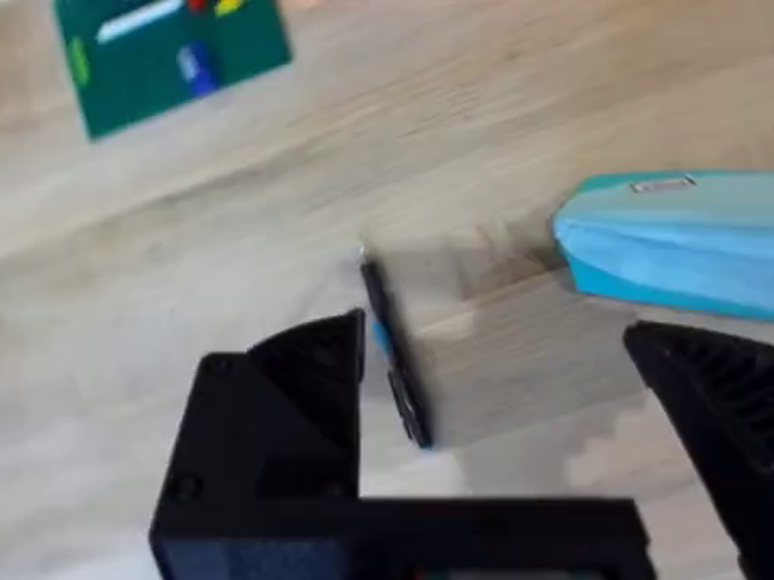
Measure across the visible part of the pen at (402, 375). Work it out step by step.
Actual size ≈ 14.2 cm
Edges: (363, 247), (425, 447)
Size in the image = √((425 − 363)² + (447 − 247)²) = 209 px
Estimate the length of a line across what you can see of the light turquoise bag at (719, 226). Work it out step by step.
Actual size ≈ 7.7 cm
Edges: (718, 312), (720, 172)
Size in the image = √((720 − 718)² + (312 − 172)²) = 140 px
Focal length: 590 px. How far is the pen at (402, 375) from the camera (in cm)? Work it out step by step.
Depth = focal length × actual size ÷ size in the image = 590 × 14.2 ÷ 209 = 40.1 cm
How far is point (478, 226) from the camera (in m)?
0.40
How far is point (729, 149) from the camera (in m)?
0.38
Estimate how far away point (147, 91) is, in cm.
44.2
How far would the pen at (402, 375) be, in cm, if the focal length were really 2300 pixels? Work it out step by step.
Depth = focal length × actual size ÷ size in the image = 2300 × 14.2 ÷ 209 = 156.3 cm
